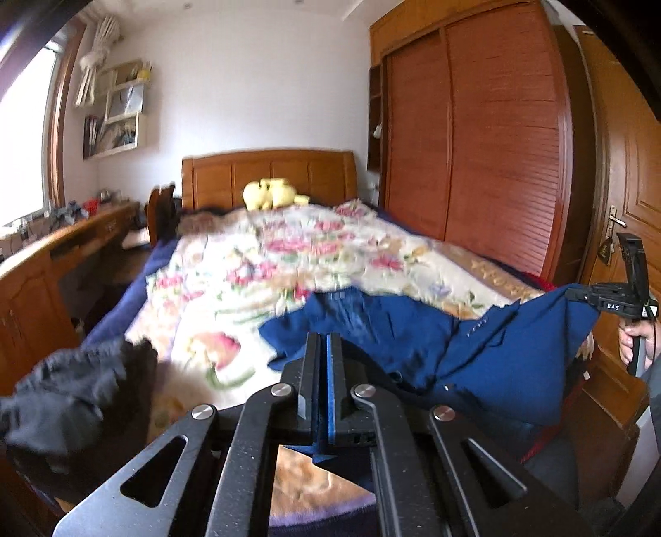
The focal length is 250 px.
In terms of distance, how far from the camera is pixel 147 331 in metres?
0.529

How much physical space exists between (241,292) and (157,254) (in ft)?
1.906

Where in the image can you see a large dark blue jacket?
(467, 343)

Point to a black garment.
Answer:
[74,393]

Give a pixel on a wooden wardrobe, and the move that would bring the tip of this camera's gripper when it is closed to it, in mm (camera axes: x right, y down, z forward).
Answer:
(488, 136), offset (769, -710, 762)

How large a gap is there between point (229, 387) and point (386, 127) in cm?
189.2

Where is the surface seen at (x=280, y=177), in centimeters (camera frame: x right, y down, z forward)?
(-34.7, -75.7, 178.7)

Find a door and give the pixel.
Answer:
(628, 174)

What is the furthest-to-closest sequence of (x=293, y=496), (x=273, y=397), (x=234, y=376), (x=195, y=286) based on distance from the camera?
(x=195, y=286), (x=234, y=376), (x=293, y=496), (x=273, y=397)

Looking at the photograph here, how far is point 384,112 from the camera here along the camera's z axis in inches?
61.34

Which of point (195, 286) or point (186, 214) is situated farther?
point (186, 214)

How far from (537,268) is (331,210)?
4.327ft

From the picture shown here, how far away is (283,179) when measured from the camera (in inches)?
64.60

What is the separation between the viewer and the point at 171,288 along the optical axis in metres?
0.749

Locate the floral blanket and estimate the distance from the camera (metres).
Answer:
(256, 264), 0.934 metres

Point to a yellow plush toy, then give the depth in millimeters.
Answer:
(273, 192), 1600 millimeters

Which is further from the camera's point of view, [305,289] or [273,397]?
[305,289]

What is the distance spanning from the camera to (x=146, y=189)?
1.489 m

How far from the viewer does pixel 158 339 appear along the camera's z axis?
1.669 feet

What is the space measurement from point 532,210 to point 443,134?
67.5 cm

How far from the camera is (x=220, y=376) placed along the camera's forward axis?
0.436m

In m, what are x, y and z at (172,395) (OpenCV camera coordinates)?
(-0.286, 0.216, 0.371)

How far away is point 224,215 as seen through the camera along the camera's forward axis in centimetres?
150.7
